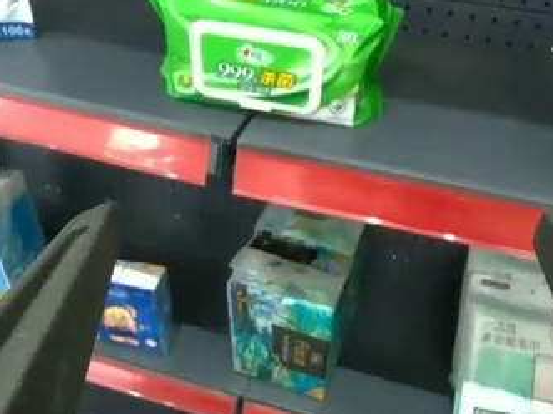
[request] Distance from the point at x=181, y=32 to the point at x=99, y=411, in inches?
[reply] Somewhere around 31.4 inches.
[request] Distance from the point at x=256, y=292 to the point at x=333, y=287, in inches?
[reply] Somewhere around 3.4 inches.
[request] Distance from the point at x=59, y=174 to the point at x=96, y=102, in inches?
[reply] Somewhere around 18.0 inches.
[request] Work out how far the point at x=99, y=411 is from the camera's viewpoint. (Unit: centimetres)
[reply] About 100.4 centimetres from the camera.
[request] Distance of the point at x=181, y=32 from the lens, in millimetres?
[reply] Approximately 467 millimetres.
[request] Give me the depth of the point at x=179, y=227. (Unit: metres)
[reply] The point at x=179, y=227 sits about 0.889 metres away.
